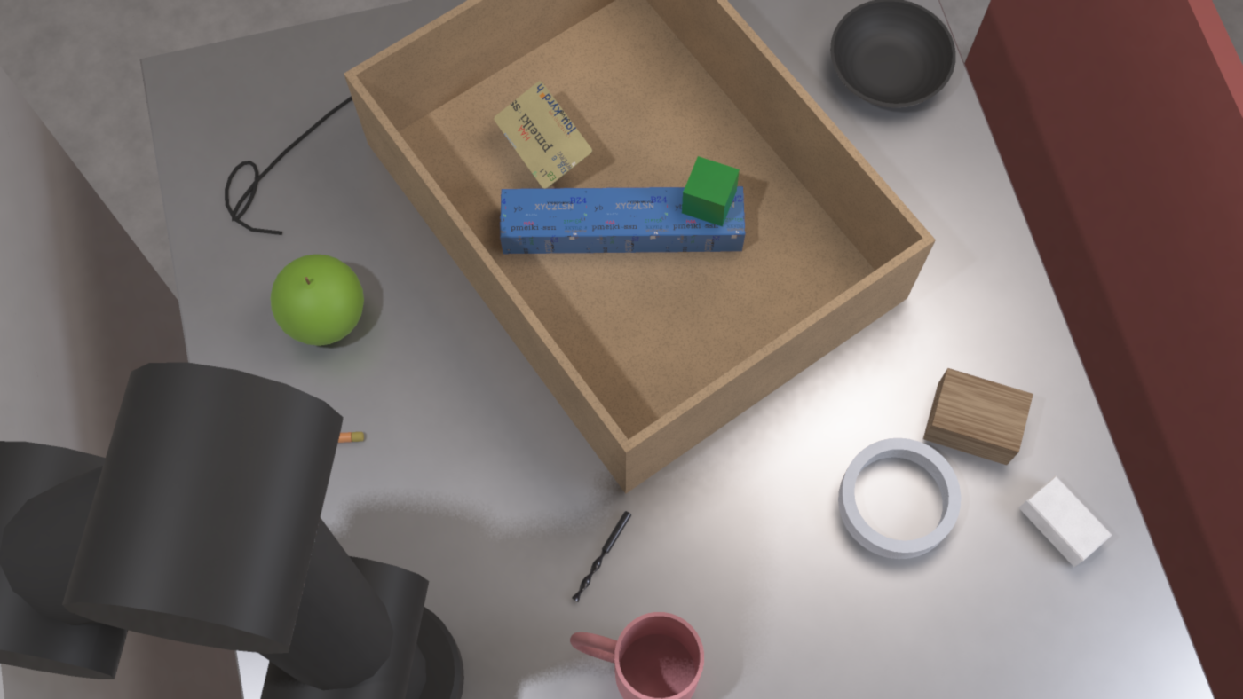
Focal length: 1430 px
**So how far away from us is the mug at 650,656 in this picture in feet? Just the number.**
3.7

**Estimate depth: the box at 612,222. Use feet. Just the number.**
4.0

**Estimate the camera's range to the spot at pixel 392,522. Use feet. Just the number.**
3.8

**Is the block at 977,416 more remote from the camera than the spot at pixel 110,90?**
nope

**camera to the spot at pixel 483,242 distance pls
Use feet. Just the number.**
4.1

